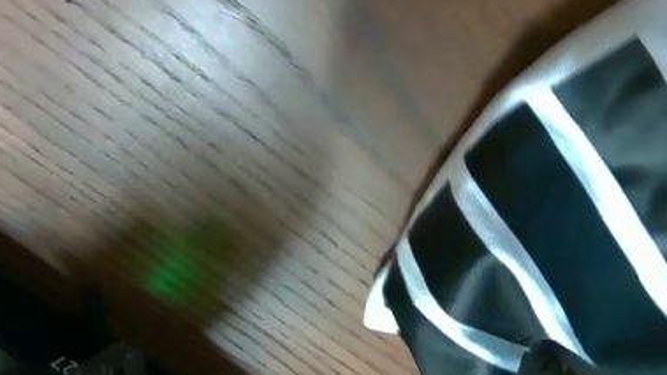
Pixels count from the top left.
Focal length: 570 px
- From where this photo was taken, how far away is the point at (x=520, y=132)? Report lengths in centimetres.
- about 13.9 cm
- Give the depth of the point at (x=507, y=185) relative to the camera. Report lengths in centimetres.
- about 14.0 cm
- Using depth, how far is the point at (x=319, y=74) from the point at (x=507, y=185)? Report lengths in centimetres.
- about 5.9 cm
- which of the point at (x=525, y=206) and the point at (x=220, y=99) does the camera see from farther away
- the point at (x=220, y=99)
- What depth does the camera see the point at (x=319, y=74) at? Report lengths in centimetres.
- about 15.8 cm
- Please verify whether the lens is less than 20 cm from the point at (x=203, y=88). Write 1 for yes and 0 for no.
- 1
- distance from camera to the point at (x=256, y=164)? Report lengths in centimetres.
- about 17.3 cm
